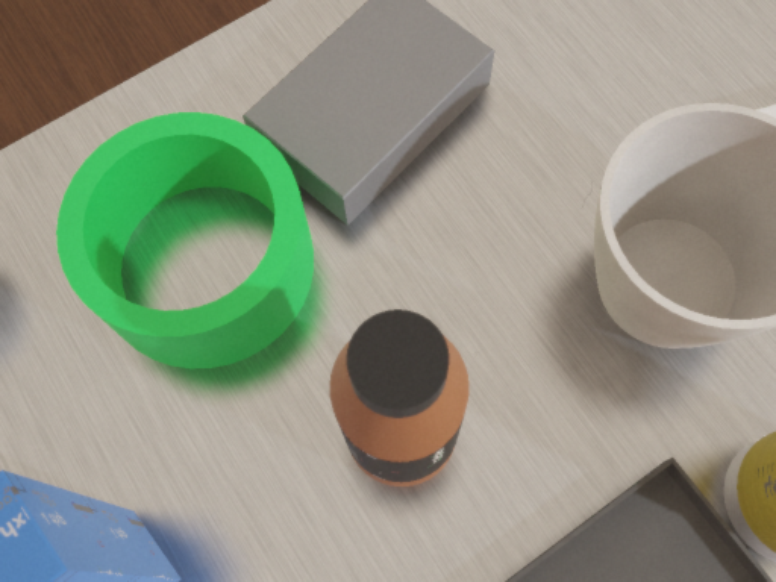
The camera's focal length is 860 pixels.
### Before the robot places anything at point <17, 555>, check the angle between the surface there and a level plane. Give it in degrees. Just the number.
0

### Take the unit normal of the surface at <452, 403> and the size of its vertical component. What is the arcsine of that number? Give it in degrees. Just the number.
24

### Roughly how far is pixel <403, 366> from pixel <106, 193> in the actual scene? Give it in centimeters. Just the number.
17.3

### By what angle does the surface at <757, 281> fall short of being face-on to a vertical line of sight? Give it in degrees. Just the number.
77

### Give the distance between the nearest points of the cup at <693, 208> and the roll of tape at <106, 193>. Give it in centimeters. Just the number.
11.3

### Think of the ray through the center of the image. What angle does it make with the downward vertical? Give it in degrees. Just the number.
20

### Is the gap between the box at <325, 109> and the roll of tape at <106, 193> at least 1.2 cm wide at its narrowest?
No

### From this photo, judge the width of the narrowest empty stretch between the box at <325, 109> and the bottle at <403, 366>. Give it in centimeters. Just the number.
7.3

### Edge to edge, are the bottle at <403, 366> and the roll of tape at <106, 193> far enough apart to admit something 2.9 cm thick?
Yes

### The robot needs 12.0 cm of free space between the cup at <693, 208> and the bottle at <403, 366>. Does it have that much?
No

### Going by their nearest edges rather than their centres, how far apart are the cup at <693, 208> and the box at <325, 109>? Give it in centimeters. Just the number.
8.4

